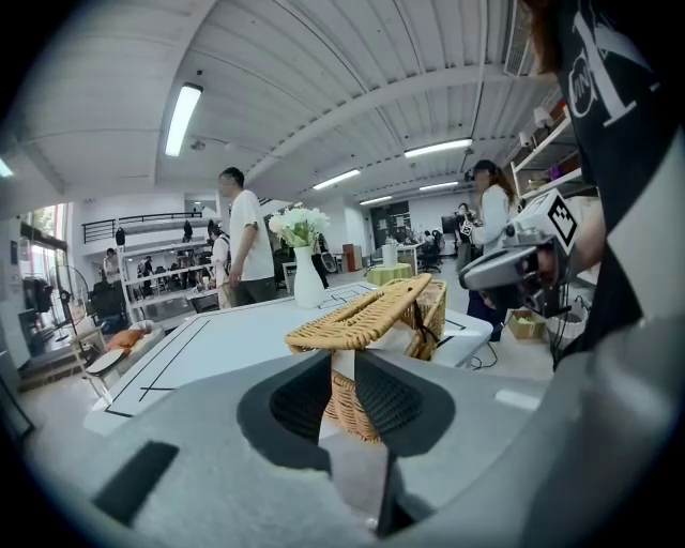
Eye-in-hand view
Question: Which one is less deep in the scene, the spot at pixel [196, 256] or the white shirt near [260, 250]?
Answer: white shirt near [260, 250]

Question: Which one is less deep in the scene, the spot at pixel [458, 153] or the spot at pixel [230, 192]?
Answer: spot at pixel [230, 192]

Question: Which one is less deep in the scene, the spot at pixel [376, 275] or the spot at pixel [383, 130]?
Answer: spot at pixel [376, 275]

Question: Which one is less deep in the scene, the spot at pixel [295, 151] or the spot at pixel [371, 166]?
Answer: spot at pixel [295, 151]

